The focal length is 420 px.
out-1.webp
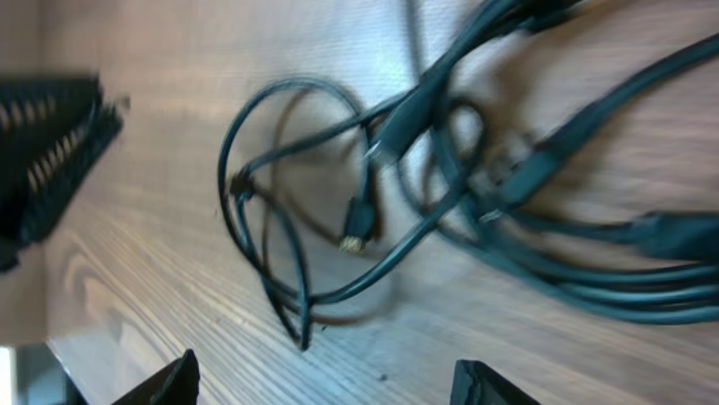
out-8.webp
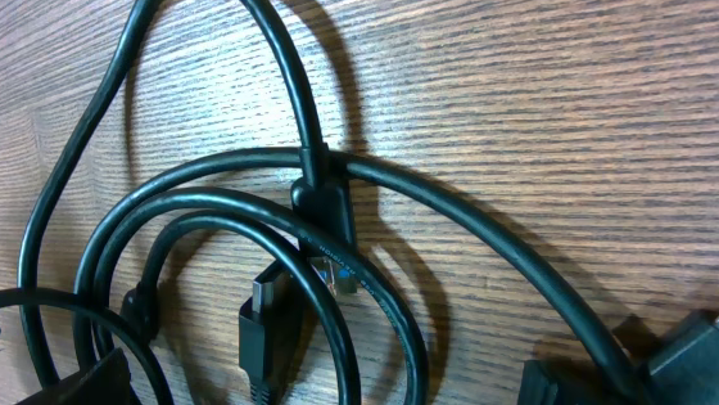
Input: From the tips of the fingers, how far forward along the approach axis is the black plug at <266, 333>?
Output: Roughly 2.0 centimetres.
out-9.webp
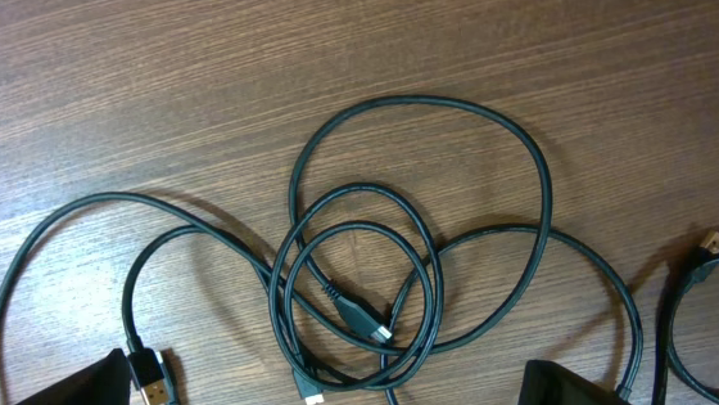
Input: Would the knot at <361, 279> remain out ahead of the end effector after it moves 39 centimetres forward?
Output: No.
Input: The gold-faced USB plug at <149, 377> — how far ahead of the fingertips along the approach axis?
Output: Roughly 13.4 centimetres.
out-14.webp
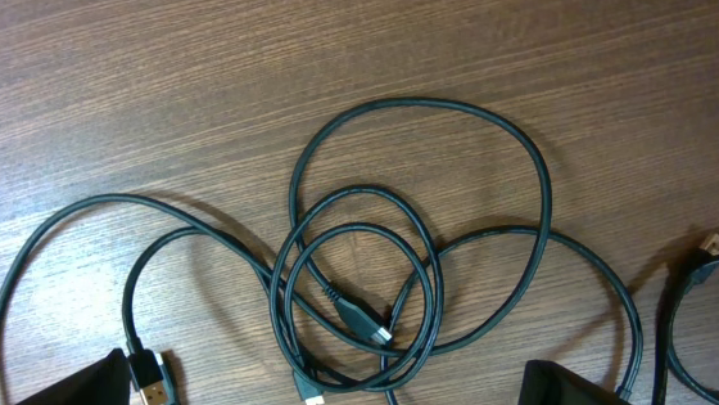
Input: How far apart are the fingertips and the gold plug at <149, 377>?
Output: Roughly 22.3 centimetres.
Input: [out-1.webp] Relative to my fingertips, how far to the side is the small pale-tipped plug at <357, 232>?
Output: 1.3 centimetres to the right.
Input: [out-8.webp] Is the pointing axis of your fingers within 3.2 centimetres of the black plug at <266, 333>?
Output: Yes.
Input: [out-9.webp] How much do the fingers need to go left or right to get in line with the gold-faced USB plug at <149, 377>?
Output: 12.0 centimetres to the left.
